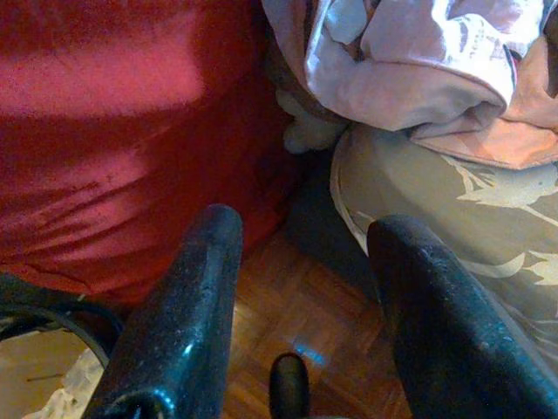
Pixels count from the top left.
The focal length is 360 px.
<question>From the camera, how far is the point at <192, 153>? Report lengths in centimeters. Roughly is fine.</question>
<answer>33 centimeters</answer>
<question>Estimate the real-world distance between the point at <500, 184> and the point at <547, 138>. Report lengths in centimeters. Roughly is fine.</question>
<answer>5 centimeters</answer>
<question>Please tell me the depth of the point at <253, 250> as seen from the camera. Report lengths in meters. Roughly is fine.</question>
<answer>0.68 meters</answer>
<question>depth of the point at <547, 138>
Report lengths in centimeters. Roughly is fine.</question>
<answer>27 centimeters</answer>
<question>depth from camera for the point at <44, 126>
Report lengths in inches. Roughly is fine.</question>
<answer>7 inches</answer>
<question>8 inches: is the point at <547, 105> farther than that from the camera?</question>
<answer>yes</answer>
